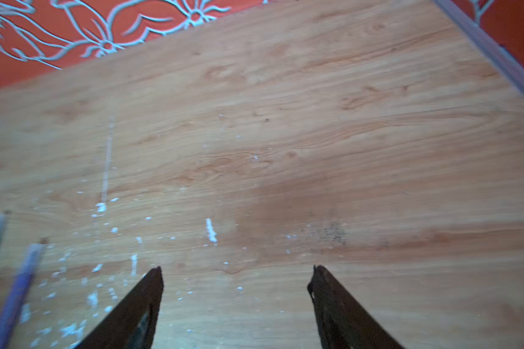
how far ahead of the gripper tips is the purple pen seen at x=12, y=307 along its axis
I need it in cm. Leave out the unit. 9.5
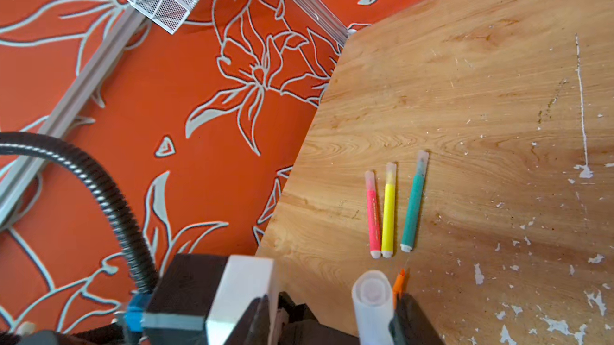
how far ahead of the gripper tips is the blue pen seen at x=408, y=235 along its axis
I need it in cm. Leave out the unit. 24.0
